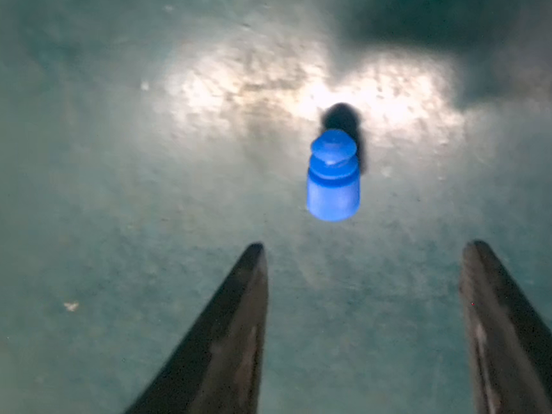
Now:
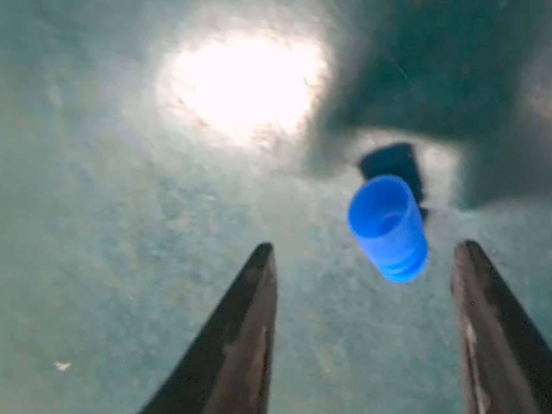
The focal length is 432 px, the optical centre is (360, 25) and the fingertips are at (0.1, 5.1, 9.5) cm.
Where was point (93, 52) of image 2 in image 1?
out of view
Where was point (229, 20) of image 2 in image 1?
out of view
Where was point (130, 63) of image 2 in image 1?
out of view
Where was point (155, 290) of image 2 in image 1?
[151, 216]
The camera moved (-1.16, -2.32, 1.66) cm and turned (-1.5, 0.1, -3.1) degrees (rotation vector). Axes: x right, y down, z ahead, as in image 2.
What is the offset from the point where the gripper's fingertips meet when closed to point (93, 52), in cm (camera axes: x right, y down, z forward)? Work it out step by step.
Same point in image 1: out of view, so can't triangulate
Depth by eye ≈ 10.5 cm
Right of the camera = (x - centre x) × depth / focal length = (93 - 360) × 10.5 / 432 = -6.5 cm
Down from the camera = (y - centre y) × depth / focal length = (52 - 25) × 10.5 / 432 = 0.7 cm
Offset = (right, down, depth) - fingertips = (-6.5, 0.7, 10.5) - (0.1, 5.1, 9.5) = (-6.6, -4.4, 1.0) cm
Is that point where the fingertips would close? no
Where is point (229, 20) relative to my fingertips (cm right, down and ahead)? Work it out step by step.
Same point in image 1: out of view, so can't triangulate
Depth by eye ≈ 9.6 cm
Right of the camera = (x - centre x) × depth / focal length = (229 - 360) × 9.6 / 432 = -2.9 cm
Down from the camera = (y - centre y) × depth / focal length = (20 - 25) × 9.6 / 432 = -0.1 cm
Offset = (right, down, depth) - fingertips = (-2.9, -0.1, 9.6) - (0.1, 5.1, 9.5) = (-3.0, -5.2, 0.1) cm
Is that point where the fingertips would close? no
